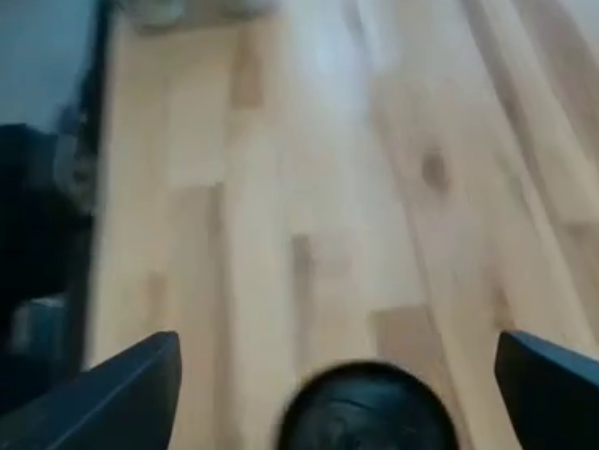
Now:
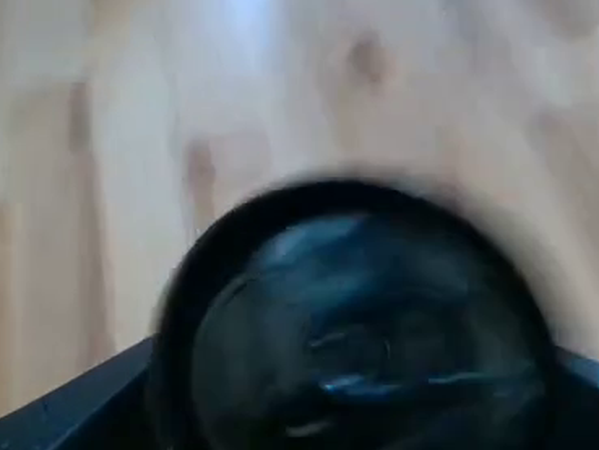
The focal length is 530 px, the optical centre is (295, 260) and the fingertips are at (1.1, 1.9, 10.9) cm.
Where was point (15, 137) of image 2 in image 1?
[172, 224]
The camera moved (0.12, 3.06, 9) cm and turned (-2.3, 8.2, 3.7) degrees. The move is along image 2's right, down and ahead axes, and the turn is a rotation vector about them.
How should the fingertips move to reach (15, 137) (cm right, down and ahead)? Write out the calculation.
Same point in image 1: (172, 224)
Lens distortion: small
Corrected for the turn = (172, 224) rotated by (2.3, -8.2, -3.7) degrees = (85, 211)
Shift in y = 211 - 137 = 74 px
Pixels from centre = 211 - 260 = -49 px
Depth = (focal length * move down - pixels from centre * move ahead) / shift = (530 * 3.06 - (-49) * 9) / 74 = (1621.8 - (-441)) / 74 = 2062.8 / 74 = 27.9 cm
Right of the camera ≈ -14.9 cm
Down from the camera ≈ -6.6 cm
From the fingertips = (right, down, depth) - fingertips = (-14.9, -6.6, 27.9) - (1.1, 1.9, 10.9) = (-16.0, -8.5, 17.0) cm
If I closed now, would that point be between the fingertips? no
